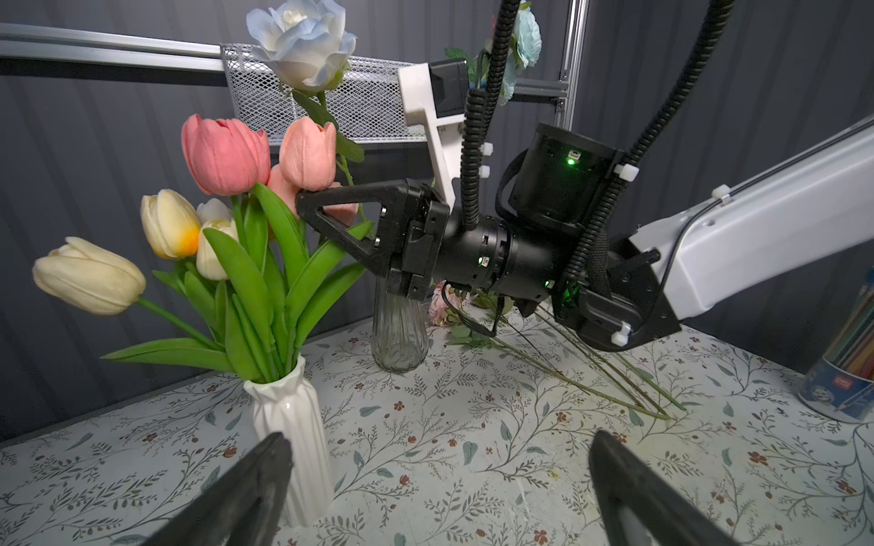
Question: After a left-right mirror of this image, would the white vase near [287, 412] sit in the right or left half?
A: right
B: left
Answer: A

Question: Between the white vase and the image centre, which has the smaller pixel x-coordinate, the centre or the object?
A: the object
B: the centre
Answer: A

